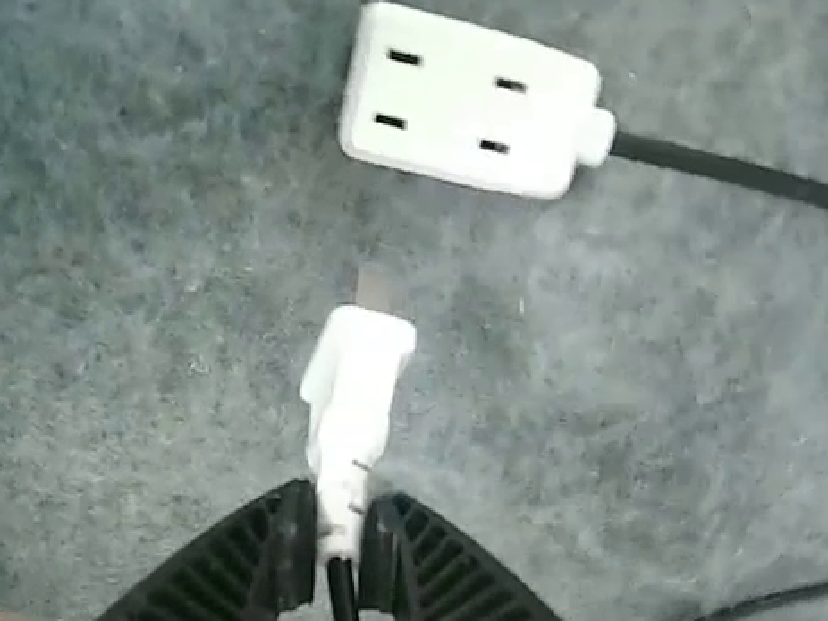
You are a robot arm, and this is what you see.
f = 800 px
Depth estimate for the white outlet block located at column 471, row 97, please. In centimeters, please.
about 16.0 cm
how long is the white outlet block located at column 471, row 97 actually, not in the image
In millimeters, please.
about 57 mm
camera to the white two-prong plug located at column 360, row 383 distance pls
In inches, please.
about 5.5 in
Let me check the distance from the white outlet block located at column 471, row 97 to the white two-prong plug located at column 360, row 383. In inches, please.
about 2.5 in
